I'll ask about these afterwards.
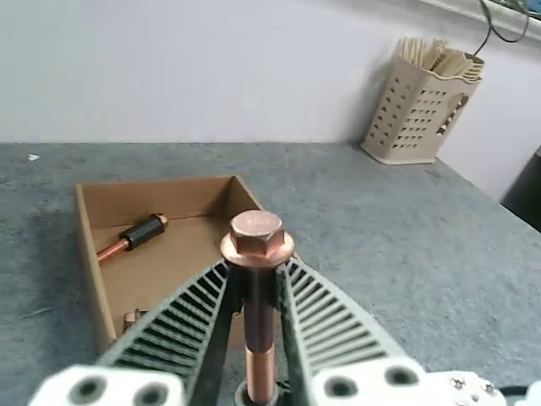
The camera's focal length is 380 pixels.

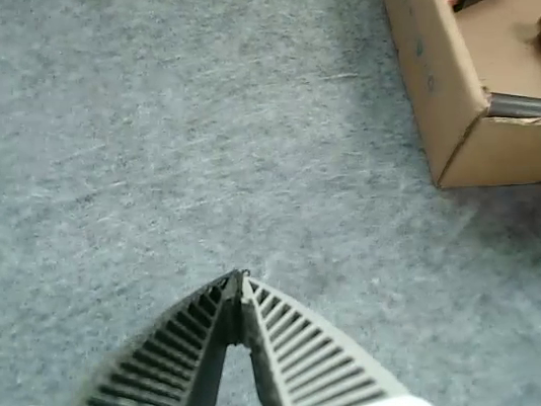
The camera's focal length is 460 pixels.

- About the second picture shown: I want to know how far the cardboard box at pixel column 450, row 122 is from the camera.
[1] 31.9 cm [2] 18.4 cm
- [2] 18.4 cm
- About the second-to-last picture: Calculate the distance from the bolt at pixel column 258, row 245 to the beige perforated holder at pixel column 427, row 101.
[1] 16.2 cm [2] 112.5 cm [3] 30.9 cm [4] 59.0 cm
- [4] 59.0 cm
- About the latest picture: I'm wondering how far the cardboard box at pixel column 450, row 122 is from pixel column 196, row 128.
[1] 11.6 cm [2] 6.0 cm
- [1] 11.6 cm
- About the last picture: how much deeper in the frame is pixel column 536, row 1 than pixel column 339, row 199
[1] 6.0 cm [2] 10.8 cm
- [1] 6.0 cm
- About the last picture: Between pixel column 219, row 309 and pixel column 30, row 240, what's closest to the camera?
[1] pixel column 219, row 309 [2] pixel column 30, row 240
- [1] pixel column 219, row 309
